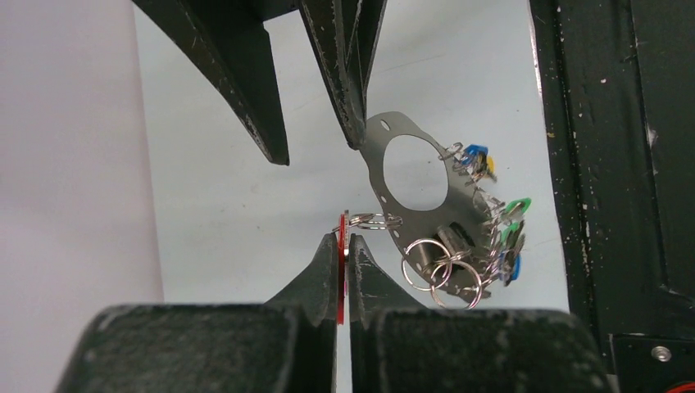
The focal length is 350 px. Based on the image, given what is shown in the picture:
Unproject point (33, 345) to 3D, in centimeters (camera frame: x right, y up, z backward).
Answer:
(-48.2, -22.6, -53.2)

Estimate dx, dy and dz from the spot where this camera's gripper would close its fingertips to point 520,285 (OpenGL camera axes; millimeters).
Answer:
(197, -82, -253)

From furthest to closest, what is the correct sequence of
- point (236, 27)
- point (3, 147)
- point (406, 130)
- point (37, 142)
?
point (37, 142), point (3, 147), point (406, 130), point (236, 27)

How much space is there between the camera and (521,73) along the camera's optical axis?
1.301ft

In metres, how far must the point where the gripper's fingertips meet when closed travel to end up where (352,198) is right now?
0.35

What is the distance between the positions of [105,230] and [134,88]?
29.5 cm

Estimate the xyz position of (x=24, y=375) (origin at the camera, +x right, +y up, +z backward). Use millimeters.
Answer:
(-482, -265, -521)

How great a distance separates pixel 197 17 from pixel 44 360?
0.66 m

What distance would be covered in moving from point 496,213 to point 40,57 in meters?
0.75

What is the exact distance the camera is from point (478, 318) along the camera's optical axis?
3.4cm

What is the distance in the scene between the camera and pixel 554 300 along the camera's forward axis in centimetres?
38.7

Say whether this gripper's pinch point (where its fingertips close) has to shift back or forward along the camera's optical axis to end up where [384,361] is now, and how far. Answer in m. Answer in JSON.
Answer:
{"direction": "back", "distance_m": 0.112}

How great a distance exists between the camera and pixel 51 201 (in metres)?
0.57

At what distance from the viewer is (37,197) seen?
55.8 centimetres

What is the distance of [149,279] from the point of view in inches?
27.50

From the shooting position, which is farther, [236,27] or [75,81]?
[75,81]

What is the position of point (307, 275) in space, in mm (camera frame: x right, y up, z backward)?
(-11, -21, -96)

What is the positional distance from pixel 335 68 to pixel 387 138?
0.34 metres

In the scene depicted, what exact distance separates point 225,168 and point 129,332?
0.62 m

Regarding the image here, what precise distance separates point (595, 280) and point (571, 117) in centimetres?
17.4

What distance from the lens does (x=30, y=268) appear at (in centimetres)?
54.0

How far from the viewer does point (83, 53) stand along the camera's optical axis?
641 millimetres

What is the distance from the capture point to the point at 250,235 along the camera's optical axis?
0.59 meters

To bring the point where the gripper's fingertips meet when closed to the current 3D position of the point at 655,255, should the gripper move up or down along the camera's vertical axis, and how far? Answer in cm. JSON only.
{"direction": "down", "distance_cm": 3.8}

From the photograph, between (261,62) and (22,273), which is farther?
(22,273)

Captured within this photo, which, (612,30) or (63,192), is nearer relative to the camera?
(612,30)

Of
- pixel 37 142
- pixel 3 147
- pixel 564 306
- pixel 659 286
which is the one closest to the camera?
pixel 659 286
